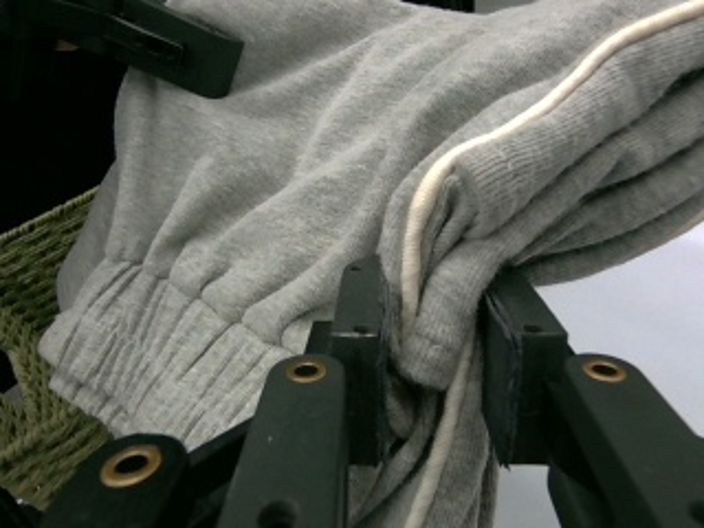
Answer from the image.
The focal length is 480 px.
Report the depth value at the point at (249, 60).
17.9 cm.
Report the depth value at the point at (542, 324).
7.2 cm.
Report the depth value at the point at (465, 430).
8.3 cm.
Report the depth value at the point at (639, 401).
5.9 cm.
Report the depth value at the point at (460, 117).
9.6 cm.
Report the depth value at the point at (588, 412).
5.8 cm.
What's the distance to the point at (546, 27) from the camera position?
9.1 cm.
